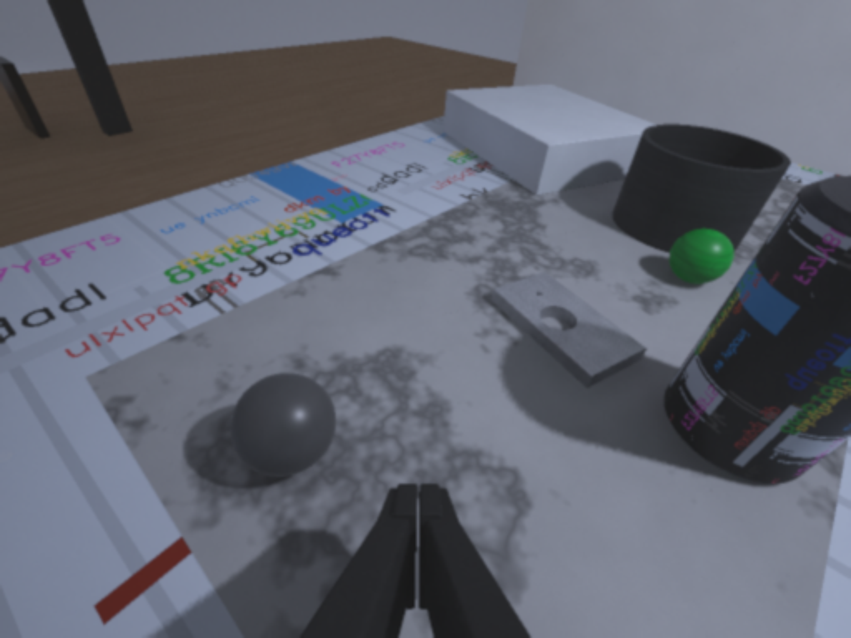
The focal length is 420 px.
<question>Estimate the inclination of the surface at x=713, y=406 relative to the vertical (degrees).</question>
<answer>Roughly 0°.</answer>
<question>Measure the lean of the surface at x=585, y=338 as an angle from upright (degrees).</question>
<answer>Roughly 90°.</answer>
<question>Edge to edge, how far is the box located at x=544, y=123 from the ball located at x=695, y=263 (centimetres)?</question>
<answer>Roughly 14.0 centimeters.</answer>
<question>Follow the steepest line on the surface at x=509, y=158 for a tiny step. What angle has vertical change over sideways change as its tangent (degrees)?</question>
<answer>Roughly 90°.</answer>
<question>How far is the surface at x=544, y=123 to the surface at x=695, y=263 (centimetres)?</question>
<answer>Roughly 22.5 centimeters.</answer>
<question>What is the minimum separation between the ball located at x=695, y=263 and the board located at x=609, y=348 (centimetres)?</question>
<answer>Roughly 8.7 centimeters.</answer>
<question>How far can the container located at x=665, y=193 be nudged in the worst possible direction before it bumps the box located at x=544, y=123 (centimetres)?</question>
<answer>Roughly 4.2 centimeters.</answer>
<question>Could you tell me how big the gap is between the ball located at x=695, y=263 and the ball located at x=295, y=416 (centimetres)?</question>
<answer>Roughly 26.4 centimeters.</answer>
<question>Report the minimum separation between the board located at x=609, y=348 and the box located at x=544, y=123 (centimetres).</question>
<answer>Roughly 15.0 centimeters.</answer>
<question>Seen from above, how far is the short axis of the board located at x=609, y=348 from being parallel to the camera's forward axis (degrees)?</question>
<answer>Roughly 59°.</answer>
